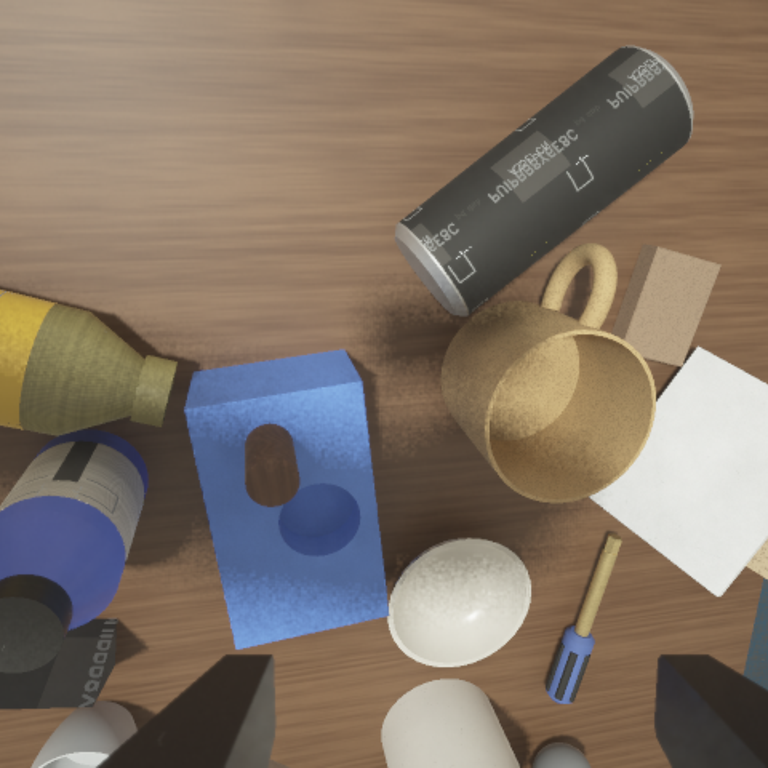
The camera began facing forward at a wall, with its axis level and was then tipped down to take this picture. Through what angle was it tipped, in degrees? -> around 69 degrees
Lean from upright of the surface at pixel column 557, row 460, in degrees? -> around 1 degree
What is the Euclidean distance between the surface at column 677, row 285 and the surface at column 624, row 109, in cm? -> around 10.9 cm
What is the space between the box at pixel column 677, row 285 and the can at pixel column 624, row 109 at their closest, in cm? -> around 4.3 cm
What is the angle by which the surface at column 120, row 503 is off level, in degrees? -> around 90 degrees
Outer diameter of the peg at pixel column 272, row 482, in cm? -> around 2.1 cm
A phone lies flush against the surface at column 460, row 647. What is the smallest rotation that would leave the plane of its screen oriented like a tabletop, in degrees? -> around 58 degrees
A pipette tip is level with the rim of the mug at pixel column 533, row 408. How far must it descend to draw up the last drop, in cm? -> around 6.7 cm
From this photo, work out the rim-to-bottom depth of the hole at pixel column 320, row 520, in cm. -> around 1.7 cm
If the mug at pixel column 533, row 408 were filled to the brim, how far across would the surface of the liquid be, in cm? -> around 7.8 cm
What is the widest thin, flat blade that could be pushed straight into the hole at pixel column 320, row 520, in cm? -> around 3.7 cm
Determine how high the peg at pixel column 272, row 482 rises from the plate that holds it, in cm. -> around 3.6 cm
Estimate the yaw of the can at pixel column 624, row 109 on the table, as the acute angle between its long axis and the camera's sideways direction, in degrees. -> around 37 degrees
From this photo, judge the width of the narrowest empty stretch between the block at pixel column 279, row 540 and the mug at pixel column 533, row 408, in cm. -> around 4.8 cm
